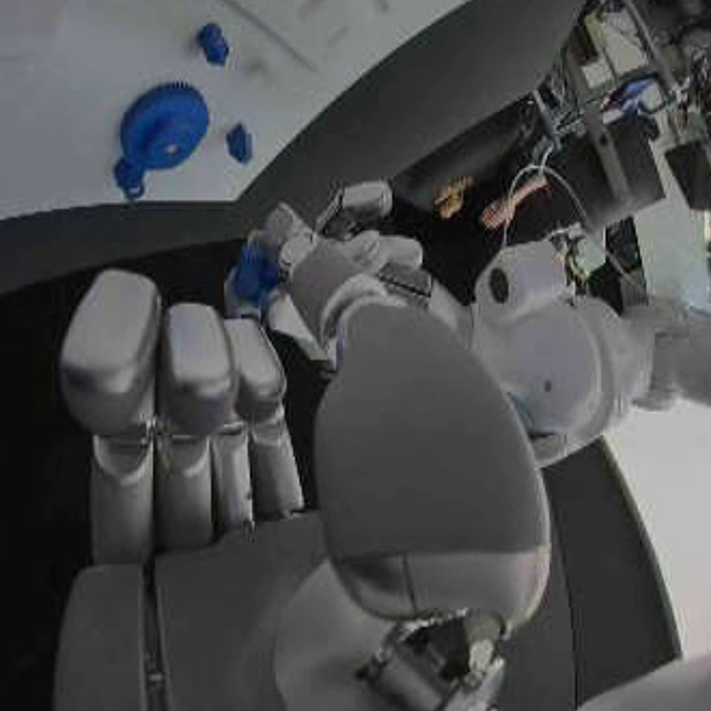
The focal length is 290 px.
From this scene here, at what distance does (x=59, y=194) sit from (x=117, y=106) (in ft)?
0.235

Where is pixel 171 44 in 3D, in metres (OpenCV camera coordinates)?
(-0.089, -0.132, 0.096)

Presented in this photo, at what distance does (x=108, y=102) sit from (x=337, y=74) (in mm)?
178

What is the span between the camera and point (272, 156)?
273mm

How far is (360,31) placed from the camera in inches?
6.44

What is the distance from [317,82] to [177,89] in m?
0.123

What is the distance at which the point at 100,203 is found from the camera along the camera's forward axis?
15.7 cm

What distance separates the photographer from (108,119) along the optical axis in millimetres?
106

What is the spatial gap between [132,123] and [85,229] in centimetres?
12.8

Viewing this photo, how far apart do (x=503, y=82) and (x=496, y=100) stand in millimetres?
77

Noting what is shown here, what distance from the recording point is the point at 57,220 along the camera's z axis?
137 millimetres

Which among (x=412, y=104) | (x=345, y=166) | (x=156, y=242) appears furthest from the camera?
(x=345, y=166)

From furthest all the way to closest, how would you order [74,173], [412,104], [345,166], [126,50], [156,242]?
[345,166] → [412,104] → [156,242] → [74,173] → [126,50]

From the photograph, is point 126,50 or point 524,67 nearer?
point 126,50

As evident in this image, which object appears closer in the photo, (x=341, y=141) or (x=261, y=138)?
(x=261, y=138)

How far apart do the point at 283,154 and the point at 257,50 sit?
0.167 m

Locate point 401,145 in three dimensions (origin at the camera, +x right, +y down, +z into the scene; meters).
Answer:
(0.094, -0.304, 0.481)

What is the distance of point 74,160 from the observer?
0.350 ft

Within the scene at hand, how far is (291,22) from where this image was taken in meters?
0.126

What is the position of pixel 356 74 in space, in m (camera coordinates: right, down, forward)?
(0.009, -0.200, 0.215)

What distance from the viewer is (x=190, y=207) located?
0.276 meters

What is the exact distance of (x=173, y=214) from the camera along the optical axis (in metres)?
0.262

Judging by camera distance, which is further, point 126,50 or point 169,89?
point 169,89
